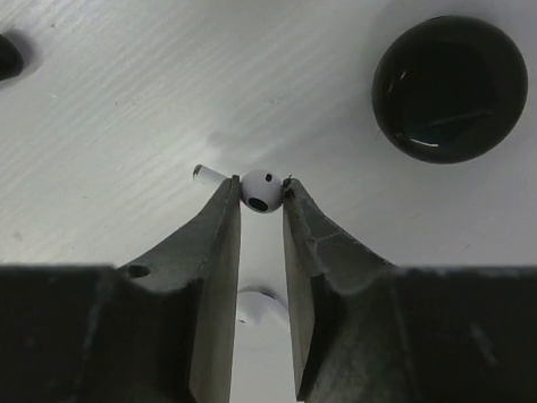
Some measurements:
Question: If the black round disc located at (451, 81) is the target, is a leftward correction in the camera view the wrong move?
Answer: yes

Question: If this photo were mirrored side-to-side, on which side of centre would the earbud located at (1, 60) be: right or left?
Answer: right

Question: Which way would a fan aimed from the earbud located at (1, 60) at the black round disc located at (451, 81) push the air, right or left as seen by the camera?
Answer: right

